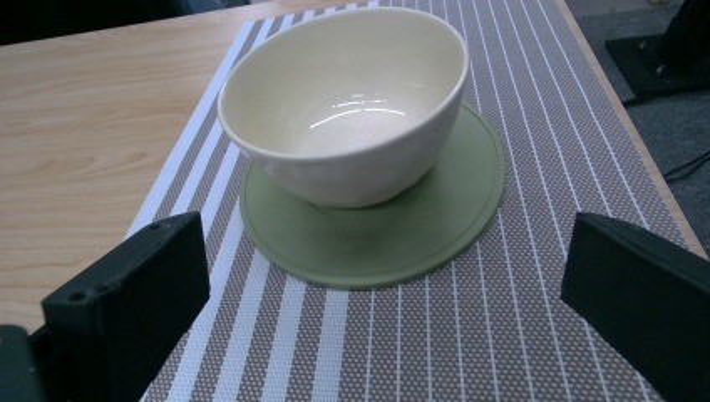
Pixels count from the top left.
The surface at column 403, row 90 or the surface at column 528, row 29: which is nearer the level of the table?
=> It's the surface at column 528, row 29.
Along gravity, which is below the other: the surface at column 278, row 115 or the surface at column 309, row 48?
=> The surface at column 278, row 115 is lower.
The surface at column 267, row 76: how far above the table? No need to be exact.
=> Its height is 6 cm.
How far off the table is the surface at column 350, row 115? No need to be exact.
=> Its height is 2 cm.
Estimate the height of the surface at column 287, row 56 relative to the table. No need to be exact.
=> It's 6 cm up.
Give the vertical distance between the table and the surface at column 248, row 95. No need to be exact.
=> It's 6 cm up.
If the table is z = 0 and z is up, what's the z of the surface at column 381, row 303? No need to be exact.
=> It's 0 cm up.
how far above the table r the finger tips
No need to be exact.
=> The drop is 7 cm.
